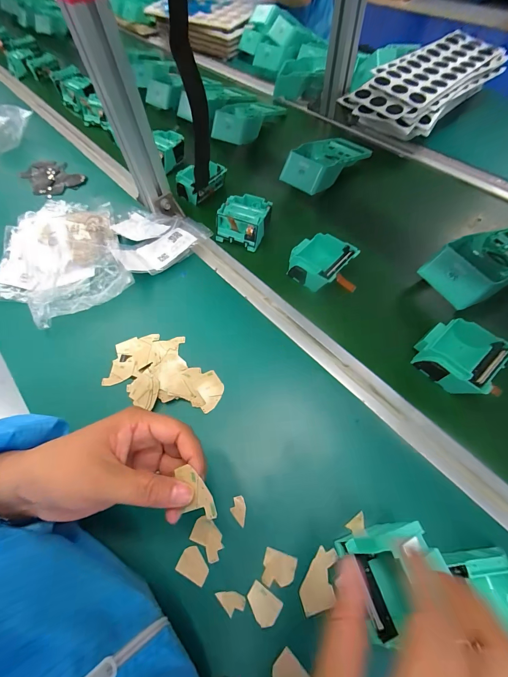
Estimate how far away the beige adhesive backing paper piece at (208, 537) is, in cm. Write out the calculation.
Edges: (193, 526), (219, 558)
Physical size: about 4.0 cm
Size in the image = sqrt((219 - 193)^2 + (558 - 526)^2) = 41 px
Focal length: about 290 px
Depth = focal length * physical size / size in the image = 290 * 4.0 / 41 = 28.3 cm
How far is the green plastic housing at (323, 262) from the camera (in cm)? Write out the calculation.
Edges: (337, 238), (296, 281)
Physical size: about 8.6 cm
Size in the image = sqrt((337 - 296)^2 + (281 - 238)^2) = 59 px
Depth = focal length * physical size / size in the image = 290 * 8.6 / 59 = 42.3 cm
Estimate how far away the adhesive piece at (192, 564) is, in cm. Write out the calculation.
Edges: (180, 555), (208, 574)
Physical size: about 3.1 cm
Size in the image = sqrt((208 - 180)^2 + (574 - 555)^2) = 34 px
Depth = focal length * physical size / size in the image = 290 * 3.1 / 34 = 26.4 cm
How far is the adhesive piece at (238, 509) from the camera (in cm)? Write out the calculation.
Edges: (241, 495), (238, 525)
Physical size: about 2.9 cm
Size in the image = sqrt((241 - 238)^2 + (525 - 495)^2) = 30 px
Depth = focal length * physical size / size in the image = 290 * 2.9 / 30 = 28.0 cm
